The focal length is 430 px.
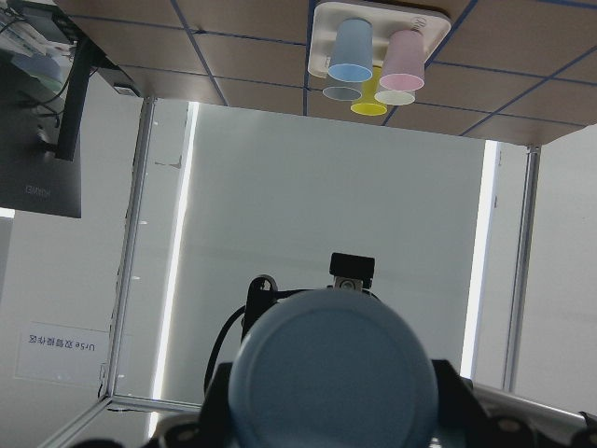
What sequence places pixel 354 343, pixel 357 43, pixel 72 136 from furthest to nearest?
pixel 72 136
pixel 357 43
pixel 354 343

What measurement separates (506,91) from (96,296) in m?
2.258

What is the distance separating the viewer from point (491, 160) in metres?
2.409

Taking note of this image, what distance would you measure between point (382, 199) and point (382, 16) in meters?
1.752

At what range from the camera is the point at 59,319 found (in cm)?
239.6

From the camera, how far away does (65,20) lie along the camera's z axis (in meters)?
1.002

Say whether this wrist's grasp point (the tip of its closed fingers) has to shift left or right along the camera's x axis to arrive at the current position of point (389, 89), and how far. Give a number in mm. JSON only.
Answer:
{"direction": "right", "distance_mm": 149}

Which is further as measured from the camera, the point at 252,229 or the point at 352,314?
the point at 252,229

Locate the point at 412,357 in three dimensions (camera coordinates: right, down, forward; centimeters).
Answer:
(3.4, 4.0, 13.1)

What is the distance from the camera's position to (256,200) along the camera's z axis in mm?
2418

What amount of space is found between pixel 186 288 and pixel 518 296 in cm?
170.0

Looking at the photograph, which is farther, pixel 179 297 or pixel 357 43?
pixel 179 297

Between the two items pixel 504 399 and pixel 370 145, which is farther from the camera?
pixel 370 145

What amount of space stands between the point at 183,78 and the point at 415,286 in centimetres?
173.5

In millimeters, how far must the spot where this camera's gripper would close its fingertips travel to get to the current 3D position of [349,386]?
33

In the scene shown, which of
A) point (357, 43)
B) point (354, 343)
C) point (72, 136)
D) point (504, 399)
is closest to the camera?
point (354, 343)

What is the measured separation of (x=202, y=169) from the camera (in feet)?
7.951

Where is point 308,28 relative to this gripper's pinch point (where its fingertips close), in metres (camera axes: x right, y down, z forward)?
(0.002, -0.410, 0.622)

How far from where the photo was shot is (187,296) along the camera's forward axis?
2404mm

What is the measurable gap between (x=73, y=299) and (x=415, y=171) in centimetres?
202.7

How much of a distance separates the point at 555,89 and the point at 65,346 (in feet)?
8.354

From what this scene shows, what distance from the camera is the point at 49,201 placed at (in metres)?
1.096

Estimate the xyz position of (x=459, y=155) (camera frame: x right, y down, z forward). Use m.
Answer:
(0.886, -0.383, 2.418)

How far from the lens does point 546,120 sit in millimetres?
1091

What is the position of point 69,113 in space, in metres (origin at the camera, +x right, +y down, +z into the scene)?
(-0.559, -0.268, 1.048)

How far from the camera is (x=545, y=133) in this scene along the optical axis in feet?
3.912

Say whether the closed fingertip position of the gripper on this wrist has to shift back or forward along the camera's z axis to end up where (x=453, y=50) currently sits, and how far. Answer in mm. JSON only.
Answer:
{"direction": "forward", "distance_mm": 634}
